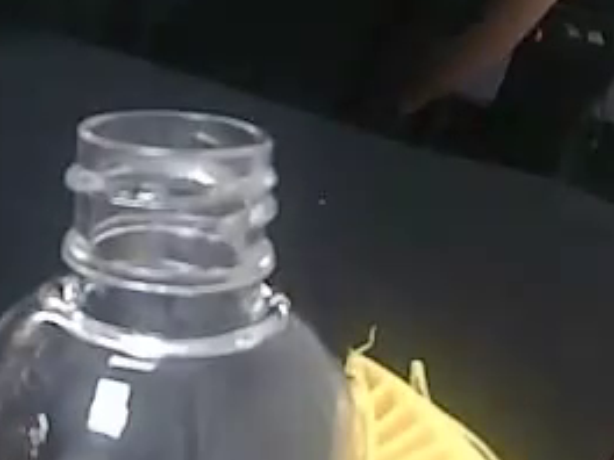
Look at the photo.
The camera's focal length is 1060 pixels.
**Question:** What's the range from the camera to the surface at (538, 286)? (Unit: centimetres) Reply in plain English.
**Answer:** In this image, the depth of the surface at (538, 286) is roughly 41.4 cm.

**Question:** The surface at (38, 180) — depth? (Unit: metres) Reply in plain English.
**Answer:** From the lens, the surface at (38, 180) is about 0.407 m away.

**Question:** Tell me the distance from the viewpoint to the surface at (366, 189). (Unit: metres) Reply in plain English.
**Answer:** The range from the camera to the surface at (366, 189) is 0.439 m.

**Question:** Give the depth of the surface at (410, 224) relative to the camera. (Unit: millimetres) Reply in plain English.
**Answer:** Along the camera's viewing axis, the surface at (410, 224) is 426 mm out.

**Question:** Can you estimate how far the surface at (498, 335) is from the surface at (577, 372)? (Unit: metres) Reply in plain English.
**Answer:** Straight-line distance, the surface at (577, 372) to the surface at (498, 335): 0.028 m.

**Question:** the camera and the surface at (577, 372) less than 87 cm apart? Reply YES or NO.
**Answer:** YES

